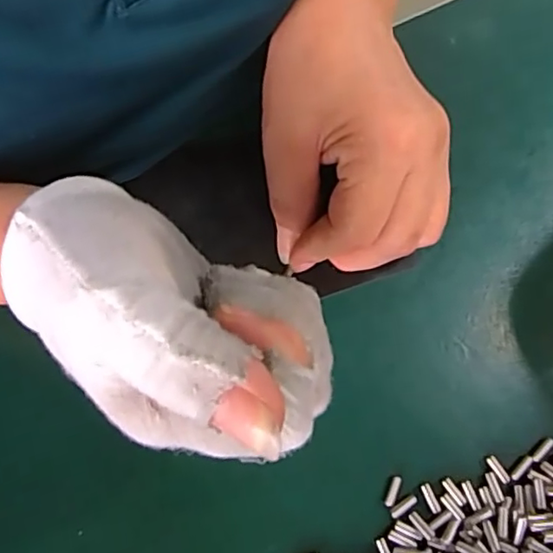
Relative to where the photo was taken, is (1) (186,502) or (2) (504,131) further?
(2) (504,131)

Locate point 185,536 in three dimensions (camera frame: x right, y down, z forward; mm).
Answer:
(-41, 117, 251)

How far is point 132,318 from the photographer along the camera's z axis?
0.463ft

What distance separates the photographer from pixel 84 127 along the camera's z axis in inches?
8.85

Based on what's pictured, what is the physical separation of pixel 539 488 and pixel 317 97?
0.649 feet

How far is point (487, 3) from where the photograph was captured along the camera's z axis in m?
0.354

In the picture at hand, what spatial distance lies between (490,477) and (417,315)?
0.082 m

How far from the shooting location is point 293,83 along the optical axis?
0.254 metres

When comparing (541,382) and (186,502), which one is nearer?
(186,502)

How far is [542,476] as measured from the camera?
270mm

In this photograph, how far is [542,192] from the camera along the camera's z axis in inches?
12.52

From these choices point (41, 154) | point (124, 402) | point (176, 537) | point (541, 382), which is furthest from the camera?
point (541, 382)

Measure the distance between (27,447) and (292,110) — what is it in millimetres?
194

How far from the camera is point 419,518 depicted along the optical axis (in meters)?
0.261

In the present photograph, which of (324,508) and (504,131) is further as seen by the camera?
(504,131)

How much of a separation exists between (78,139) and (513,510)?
245mm

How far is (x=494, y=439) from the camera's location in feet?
0.917

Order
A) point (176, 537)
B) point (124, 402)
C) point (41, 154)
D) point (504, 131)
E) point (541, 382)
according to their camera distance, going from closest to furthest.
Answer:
point (124, 402) < point (41, 154) < point (176, 537) < point (541, 382) < point (504, 131)

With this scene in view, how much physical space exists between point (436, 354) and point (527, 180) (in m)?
0.105

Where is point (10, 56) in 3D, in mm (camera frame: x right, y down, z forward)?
(-83, -68, 180)

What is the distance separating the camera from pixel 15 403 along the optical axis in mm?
266

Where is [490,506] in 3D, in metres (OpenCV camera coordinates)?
(0.095, 0.104, 0.264)

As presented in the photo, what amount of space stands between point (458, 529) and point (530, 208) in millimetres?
165
